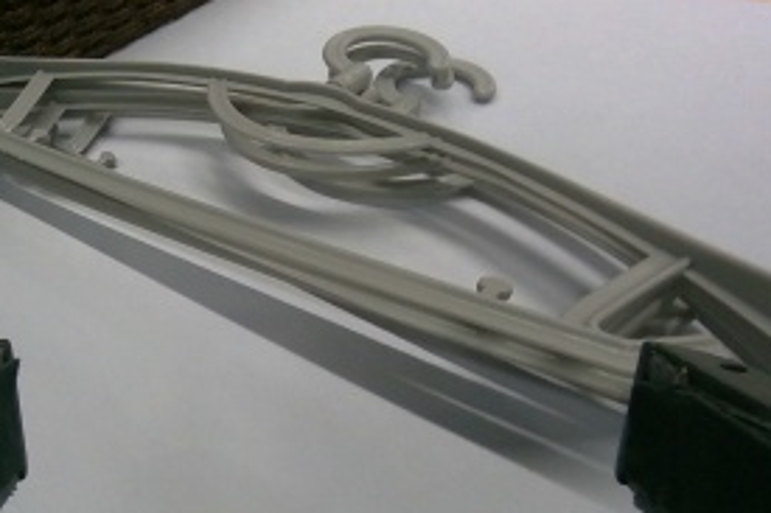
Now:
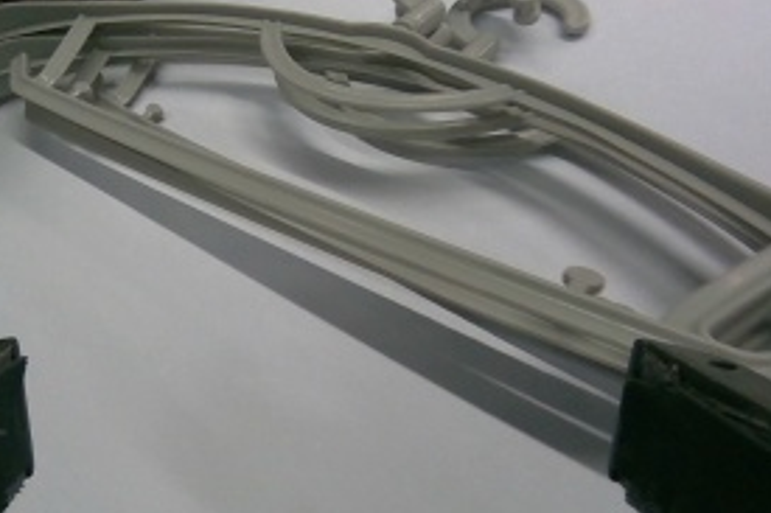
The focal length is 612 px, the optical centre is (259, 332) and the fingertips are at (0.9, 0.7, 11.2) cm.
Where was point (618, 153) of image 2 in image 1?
[521, 189]
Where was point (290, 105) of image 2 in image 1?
[235, 153]
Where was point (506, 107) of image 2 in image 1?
[426, 154]
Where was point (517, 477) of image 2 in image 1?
[448, 473]
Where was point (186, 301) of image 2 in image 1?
[139, 326]
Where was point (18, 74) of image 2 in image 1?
out of view
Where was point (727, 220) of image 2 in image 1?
[608, 241]
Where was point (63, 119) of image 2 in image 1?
[20, 161]
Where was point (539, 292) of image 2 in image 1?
[461, 299]
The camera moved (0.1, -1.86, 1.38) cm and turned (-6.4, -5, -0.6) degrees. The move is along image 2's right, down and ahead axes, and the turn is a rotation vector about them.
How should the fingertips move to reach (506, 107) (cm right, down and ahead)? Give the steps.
In image 1: (426, 154)
Lens distortion: small
Corrected for the turn = (426, 154) rotated by (6.4, 5, 0.6) degrees = (496, 73)
Parallax in y = 73 - 107 = -34 px
Pixels from centre = 73 - 332 = -259 px
Depth = (focal length × move down - pixels from centre × move ahead) / parallax = (612 × (-1.86) - (-259) × 1.38) / (-34) = (-1138.32 - (-357.42)) / (-34) = -780.9 / (-34) = 23.0 cm
Right of the camera = (x - centre x) × depth / focal length = (506 - 259) × 23.0 / 612 = 9.3 cm
Down from the camera = (y - centre y) × depth / focal length = (107 - 332) × 23.0 / 612 = -8.5 cm
Offset = (right, down, depth) - fingertips = (9.3, -8.5, 23.0) - (0.9, 0.7, 11.2) = (8.4, -9.2, 11.8) cm
Would the fingertips close on that exact spot? no
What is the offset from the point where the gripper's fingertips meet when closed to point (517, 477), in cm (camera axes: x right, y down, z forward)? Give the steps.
In image 1: (448, 473)
Lens distortion: small
Corrected for the turn = (448, 473) rotated by (6.4, 5, 0.6) degrees = (503, 408)
Parallax in y = 408 - 477 = -69 px
Pixels from centre = 408 - 332 = 76 px
Depth = (focal length × move down - pixels from centre × move ahead) / parallax = (612 × (-1.86) - 76 × 1.38) / (-69) = (-1138.32 - 104.88) / (-69) = -1243.2 / (-69) = 18.0 cm
Right of the camera = (x - centre x) × depth / focal length = (517 - 259) × 18.0 / 612 = 7.6 cm
Down from the camera = (y - centre y) × depth / focal length = (477 - 332) × 18.0 / 612 = 4.3 cm
Offset = (right, down, depth) - fingertips = (7.6, 4.3, 18.0) - (0.9, 0.7, 11.2) = (6.7, 3.6, 6.8) cm
Would the fingertips close on that exact spot? no
